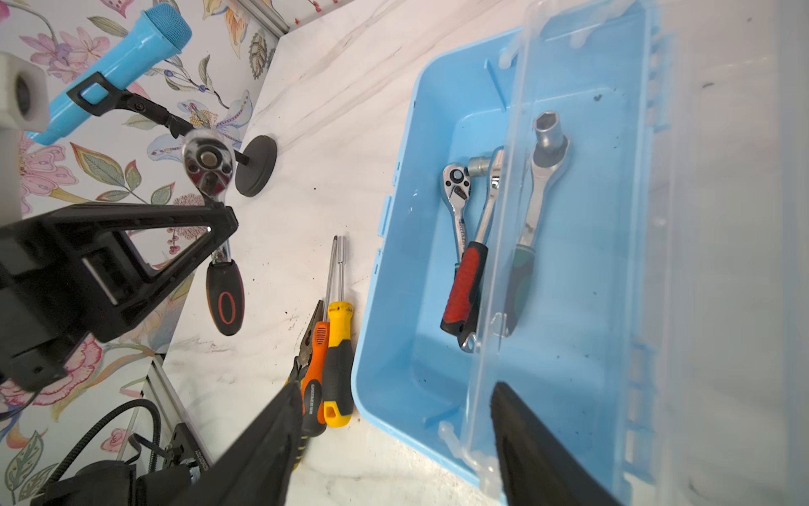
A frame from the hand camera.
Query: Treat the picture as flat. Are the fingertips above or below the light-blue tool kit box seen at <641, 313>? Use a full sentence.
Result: The fingertips appear below the light-blue tool kit box seen at <641, 313> in the picture.
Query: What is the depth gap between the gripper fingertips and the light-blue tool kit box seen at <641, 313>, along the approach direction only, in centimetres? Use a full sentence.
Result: The forward distance from the fingertips along the gripper's axis to the light-blue tool kit box seen at <641, 313> is 3.5cm.
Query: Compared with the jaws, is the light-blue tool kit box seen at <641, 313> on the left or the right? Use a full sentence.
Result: The lateral correction needed for the light-blue tool kit box seen at <641, 313> is to the right.
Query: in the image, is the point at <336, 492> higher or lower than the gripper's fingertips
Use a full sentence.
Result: The point at <336, 492> is lower in the image.
